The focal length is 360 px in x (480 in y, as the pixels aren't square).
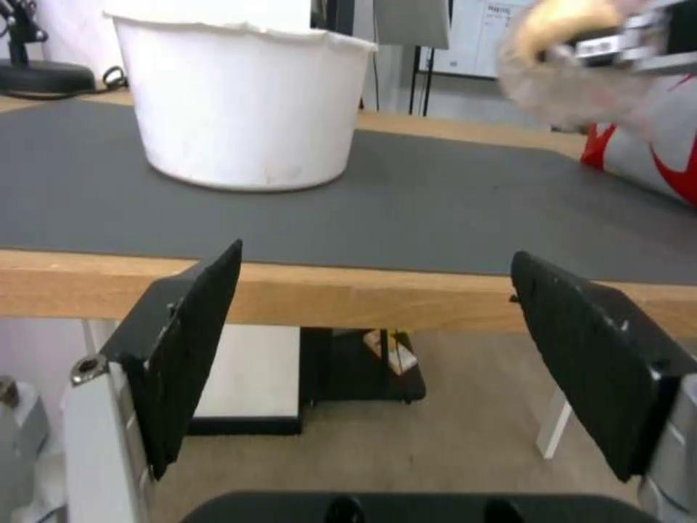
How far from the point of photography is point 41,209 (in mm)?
230

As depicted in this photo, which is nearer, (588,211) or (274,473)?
(588,211)

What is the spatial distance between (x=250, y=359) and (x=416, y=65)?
89.35 inches

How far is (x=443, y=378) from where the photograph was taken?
1385mm

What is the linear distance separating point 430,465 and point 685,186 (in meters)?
0.885

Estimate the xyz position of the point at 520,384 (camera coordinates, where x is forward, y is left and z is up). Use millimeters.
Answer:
(1409, -692, -366)

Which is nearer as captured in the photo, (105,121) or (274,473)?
(105,121)

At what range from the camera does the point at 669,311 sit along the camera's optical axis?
0.235 meters

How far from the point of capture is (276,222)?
254 mm

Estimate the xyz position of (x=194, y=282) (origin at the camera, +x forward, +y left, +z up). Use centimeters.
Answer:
(9.9, 4.3, -0.4)

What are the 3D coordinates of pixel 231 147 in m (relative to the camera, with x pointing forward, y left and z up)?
(0.266, 0.088, 0.066)

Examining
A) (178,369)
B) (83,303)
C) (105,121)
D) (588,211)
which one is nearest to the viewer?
(178,369)

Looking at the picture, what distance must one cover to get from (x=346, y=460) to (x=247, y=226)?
0.948 m

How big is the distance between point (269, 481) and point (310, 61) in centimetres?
95.1

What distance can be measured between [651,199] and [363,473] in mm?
870

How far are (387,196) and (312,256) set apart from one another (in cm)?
12.2

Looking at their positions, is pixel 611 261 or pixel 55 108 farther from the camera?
pixel 55 108

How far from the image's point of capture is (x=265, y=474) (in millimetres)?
1004

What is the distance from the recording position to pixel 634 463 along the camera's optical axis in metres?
0.080

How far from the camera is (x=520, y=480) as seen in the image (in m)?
1.082

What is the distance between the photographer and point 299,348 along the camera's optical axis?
104.6 centimetres

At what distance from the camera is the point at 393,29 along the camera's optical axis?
190.9 cm

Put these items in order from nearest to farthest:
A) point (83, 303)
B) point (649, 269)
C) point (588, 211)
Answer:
1. point (83, 303)
2. point (649, 269)
3. point (588, 211)
